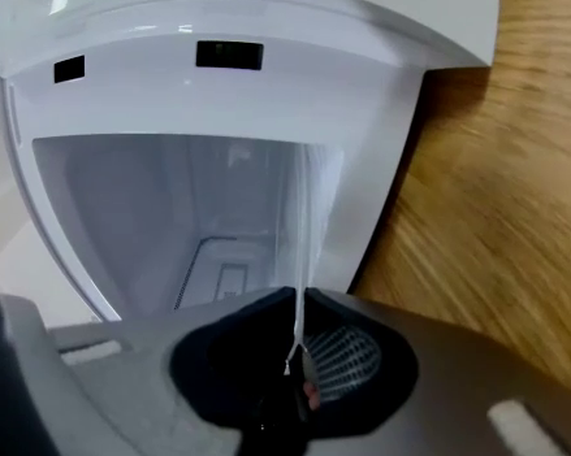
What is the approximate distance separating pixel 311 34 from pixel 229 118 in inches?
1.80

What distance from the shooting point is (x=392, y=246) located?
12.3 centimetres

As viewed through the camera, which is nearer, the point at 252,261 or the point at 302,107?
the point at 302,107

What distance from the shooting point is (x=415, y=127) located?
90 millimetres

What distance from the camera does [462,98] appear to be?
0.184 feet

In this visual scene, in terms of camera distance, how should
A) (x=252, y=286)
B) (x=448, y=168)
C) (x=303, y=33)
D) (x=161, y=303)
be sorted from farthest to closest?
(x=252, y=286) → (x=161, y=303) → (x=448, y=168) → (x=303, y=33)

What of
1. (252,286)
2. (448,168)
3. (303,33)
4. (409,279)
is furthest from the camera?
(252,286)

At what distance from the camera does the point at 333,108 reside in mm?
68

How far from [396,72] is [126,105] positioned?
117mm

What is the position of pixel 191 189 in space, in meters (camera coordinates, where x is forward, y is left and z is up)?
(0.378, 0.193, 0.075)

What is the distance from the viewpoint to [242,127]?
0.236 ft

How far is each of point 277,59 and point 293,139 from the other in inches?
1.30

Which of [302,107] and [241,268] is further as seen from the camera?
[241,268]

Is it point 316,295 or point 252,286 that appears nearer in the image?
point 316,295

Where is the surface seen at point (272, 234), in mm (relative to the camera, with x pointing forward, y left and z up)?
(474, 31, -16)

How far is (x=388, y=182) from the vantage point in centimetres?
9.2

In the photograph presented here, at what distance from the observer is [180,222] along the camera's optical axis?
385 millimetres

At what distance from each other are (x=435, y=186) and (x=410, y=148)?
0.100ft

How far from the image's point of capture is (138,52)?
1.88 inches

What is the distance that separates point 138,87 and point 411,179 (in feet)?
0.482

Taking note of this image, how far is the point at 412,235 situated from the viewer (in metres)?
0.103

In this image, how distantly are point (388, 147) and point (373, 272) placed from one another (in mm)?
102

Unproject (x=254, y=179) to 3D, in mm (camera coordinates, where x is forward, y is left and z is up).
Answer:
(388, 65, 97)
